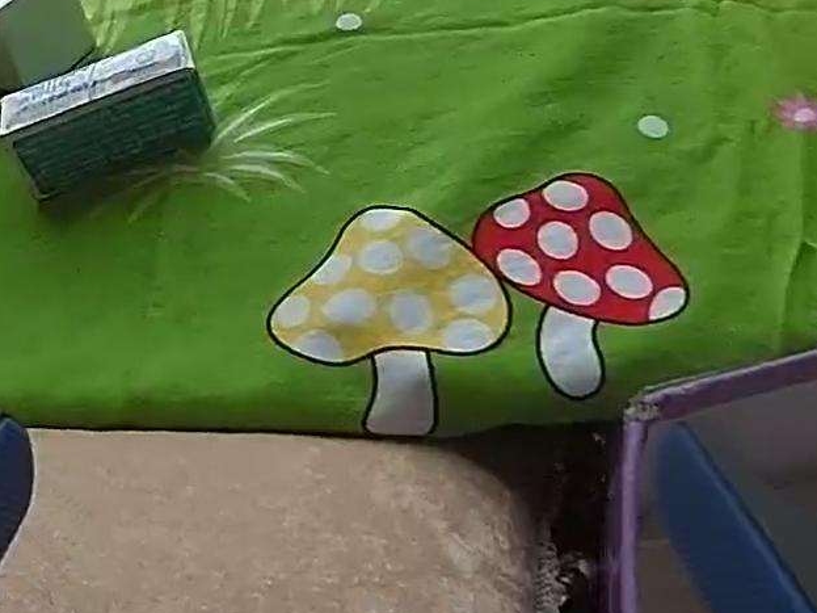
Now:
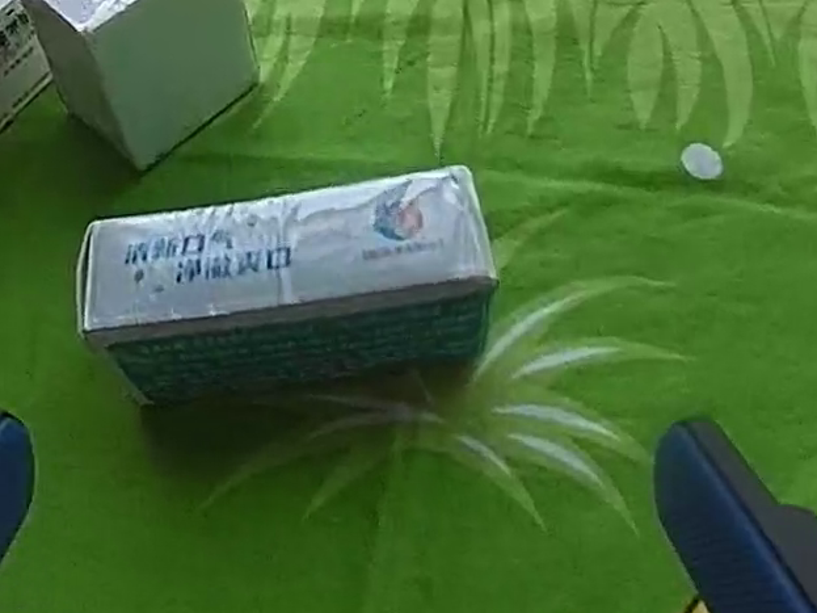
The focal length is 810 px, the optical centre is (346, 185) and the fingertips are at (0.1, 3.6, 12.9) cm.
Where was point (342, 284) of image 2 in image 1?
[122, 84]
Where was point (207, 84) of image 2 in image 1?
[65, 45]
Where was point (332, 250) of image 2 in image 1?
[117, 74]
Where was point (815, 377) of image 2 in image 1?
[420, 108]
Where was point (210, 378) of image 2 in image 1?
[69, 161]
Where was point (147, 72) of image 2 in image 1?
[29, 37]
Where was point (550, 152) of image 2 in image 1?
[257, 39]
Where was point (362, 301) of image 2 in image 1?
[132, 89]
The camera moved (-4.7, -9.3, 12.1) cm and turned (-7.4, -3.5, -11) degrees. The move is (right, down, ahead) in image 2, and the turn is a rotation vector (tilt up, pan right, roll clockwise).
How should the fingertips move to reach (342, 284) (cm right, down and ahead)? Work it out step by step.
Same point in image 1: (122, 84)
Lens distortion: small
With the camera's turn undone = (122, 84) rotated by (7.4, 3.5, 11) degrees = (202, -59)
Disparity in y = -59 - 284 = -343 px
Pixels from centre = -59 - 185 = -244 px
Depth = (focal length * move down - pixels from centre * move ahead) / disparity = (810 * (-9.3) - (-244) * 12.1) / (-343) = (-7533 - (-2952.4)) / (-343) = -4580.6 / (-343) = 13.4 cm
Right of the camera = (x - centre x) * depth / focal length = (342 - 346) * 13.4 / 810 = -0.1 cm
Down from the camera = (y - centre y) * depth / focal length = (284 - 185) * 13.4 / 810 = 1.6 cm
From the fingertips = (right, down, depth) - fingertips = (-0.1, 1.6, 13.4) - (0.1, 3.6, 12.9) = (-0.2, -2.0, 0.5) cm
Between the fingers? no
